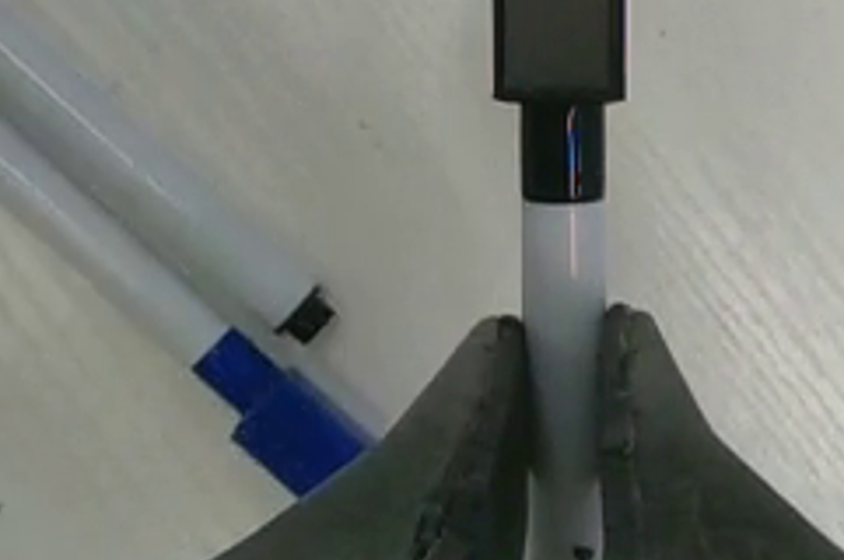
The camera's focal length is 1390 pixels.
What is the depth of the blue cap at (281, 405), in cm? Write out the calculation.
Real span ≈ 1.2 cm
Endpoints: (246, 447), (303, 380)
Span in the image = √((303 − 246)² + (447 − 380)²) = 88 px
Depth = focal length × real span / span in the image = 1390 × 1.2 / 88 = 19.0 cm
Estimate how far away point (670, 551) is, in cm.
8.3
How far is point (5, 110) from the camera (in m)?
0.194
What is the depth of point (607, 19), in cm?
13.1
